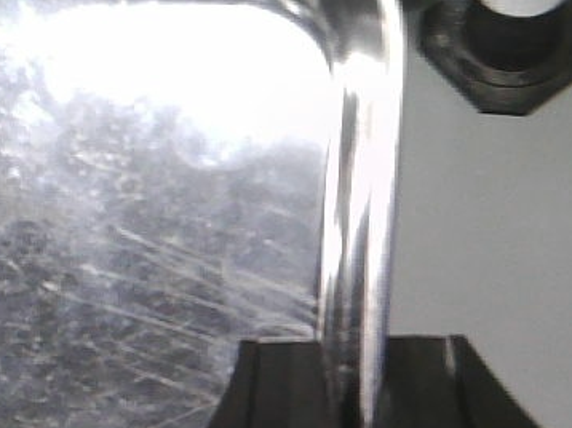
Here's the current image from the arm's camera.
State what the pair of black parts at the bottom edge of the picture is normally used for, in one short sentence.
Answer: They are used to grip and hold objects.
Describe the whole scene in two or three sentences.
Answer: A shiny, scratched metal surface with a raised, rounded rim fills the left side of the view, with a bright glare across its upper part. To the right of the rim is a plain grey surface, with a dark part in the upper corner. Black gripper jaws reach in from the bottom edge, on either side of the rim.
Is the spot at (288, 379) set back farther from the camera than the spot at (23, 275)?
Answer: No.
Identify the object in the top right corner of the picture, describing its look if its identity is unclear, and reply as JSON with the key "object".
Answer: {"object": "black angular part with a round opening"}
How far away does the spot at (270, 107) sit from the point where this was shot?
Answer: Approx. 153 mm.
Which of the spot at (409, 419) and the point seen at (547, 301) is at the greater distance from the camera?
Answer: The point seen at (547, 301).
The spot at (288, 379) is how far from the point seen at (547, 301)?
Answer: Approx. 957 mm.
